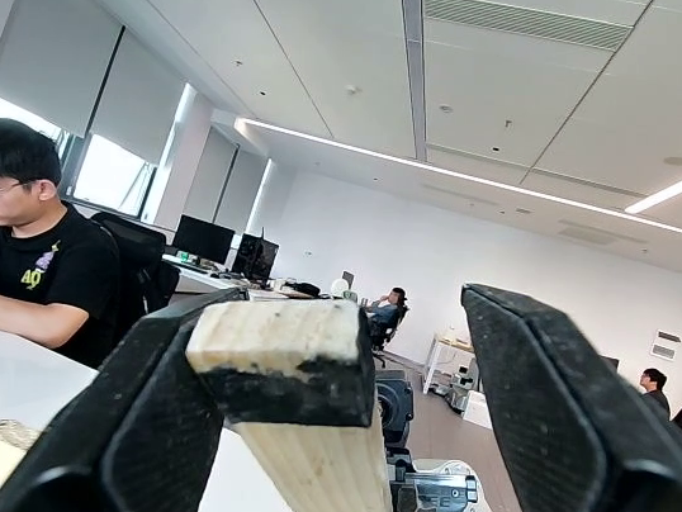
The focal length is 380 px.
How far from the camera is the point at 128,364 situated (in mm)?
61

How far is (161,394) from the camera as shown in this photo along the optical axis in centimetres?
5.9

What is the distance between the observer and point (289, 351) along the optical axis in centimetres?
6.6

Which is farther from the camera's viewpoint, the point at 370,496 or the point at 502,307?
the point at 370,496

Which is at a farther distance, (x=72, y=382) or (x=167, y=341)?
(x=72, y=382)

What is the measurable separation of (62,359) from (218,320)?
38.15 inches

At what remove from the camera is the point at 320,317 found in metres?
0.073

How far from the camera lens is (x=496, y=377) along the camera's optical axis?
78 millimetres

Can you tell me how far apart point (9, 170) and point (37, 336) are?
15.21 inches

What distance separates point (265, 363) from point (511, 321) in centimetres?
4.6

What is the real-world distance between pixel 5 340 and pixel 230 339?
1041 millimetres

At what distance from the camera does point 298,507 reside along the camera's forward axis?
0.329 feet

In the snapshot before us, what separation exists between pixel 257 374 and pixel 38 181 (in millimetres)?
1162

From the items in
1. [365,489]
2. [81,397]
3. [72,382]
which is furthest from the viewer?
[72,382]

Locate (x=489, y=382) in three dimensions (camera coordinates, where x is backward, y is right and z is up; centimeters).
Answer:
(-8.2, 3.2, -2.7)

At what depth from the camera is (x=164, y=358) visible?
0.062 meters

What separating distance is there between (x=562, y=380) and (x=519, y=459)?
23 millimetres

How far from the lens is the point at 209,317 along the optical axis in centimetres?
7.3

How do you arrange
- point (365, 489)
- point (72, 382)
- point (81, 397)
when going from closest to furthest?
point (81, 397) → point (365, 489) → point (72, 382)

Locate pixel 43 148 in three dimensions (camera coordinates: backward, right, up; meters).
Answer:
(-0.962, -0.727, 0.261)

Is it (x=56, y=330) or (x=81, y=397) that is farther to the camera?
(x=56, y=330)

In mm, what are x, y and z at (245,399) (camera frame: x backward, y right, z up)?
(-71, -18, -27)

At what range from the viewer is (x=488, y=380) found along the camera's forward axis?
0.272ft
